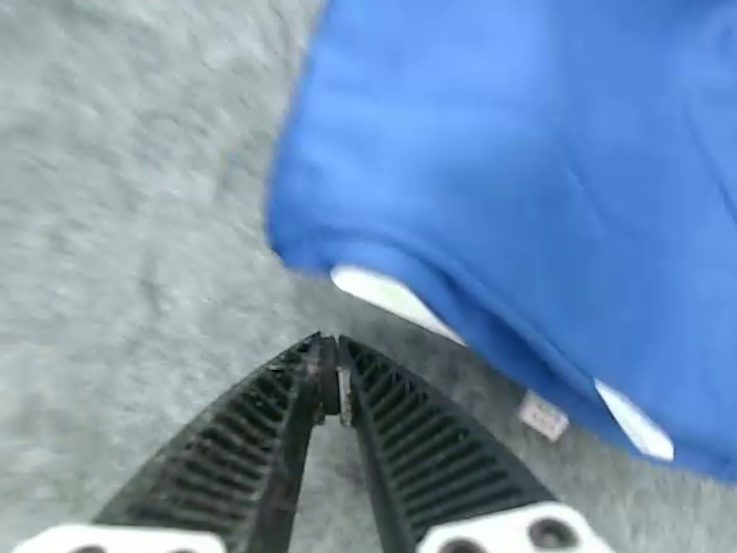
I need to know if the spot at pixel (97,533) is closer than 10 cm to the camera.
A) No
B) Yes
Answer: B
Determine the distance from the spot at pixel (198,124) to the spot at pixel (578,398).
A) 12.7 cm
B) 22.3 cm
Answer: A
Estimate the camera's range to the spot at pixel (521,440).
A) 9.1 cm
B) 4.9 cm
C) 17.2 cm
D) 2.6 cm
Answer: C
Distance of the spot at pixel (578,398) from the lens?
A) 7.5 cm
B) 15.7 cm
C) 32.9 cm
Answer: B
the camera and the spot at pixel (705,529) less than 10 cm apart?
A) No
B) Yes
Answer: A
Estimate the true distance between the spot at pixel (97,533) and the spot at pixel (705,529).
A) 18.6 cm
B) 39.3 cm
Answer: A
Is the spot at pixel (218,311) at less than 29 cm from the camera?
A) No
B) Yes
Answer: B
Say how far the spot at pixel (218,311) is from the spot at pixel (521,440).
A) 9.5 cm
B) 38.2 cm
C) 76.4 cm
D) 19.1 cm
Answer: A
